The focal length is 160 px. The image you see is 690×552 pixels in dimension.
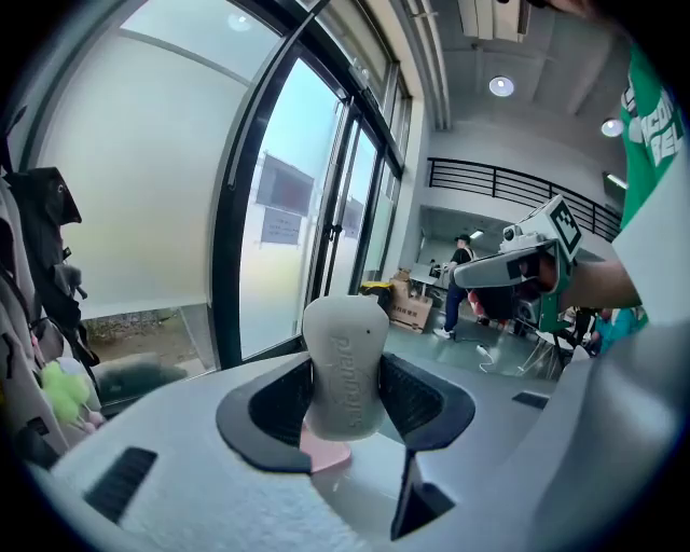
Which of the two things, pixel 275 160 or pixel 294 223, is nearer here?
pixel 275 160

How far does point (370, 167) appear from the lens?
1.749 m

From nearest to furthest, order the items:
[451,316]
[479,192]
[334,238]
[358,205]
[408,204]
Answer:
[334,238], [358,205], [451,316], [408,204], [479,192]

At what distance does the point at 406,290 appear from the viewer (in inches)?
89.77

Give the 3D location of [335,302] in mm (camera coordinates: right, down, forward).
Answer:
(-5, 17, 95)

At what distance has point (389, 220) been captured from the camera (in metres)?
2.731

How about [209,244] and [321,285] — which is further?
[321,285]

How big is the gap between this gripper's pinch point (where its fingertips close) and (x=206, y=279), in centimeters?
91.2

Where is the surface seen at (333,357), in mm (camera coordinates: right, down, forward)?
(-6, 47, 85)

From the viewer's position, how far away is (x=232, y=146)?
1.775 ft

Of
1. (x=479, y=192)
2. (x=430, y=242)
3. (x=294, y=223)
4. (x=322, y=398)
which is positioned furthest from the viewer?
(x=430, y=242)

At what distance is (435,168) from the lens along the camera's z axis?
131.37 inches

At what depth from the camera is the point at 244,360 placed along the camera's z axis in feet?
3.140

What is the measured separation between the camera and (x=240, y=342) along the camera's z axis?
937 millimetres

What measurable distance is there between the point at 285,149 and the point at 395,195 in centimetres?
231.1

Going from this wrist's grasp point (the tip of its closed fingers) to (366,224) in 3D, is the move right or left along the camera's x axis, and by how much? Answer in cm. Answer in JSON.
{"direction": "right", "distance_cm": 25.5}

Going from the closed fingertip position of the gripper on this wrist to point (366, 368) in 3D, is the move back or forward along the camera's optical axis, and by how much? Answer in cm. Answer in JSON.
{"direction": "back", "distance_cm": 2.4}

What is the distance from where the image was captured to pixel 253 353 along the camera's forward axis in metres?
1.048

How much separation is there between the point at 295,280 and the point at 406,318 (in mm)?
1770

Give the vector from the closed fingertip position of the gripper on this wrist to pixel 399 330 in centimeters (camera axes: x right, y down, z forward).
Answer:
(78.3, 77.4, 210.7)

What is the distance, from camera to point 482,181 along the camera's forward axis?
2.791m

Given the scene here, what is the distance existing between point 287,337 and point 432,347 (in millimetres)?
1769

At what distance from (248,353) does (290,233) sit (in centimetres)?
91.1

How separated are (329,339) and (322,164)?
4.518 feet

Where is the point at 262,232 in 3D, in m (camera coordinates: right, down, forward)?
(-0.489, -0.245, 0.896)

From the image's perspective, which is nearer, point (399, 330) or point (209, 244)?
point (209, 244)

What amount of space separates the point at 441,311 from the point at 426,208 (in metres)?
2.550
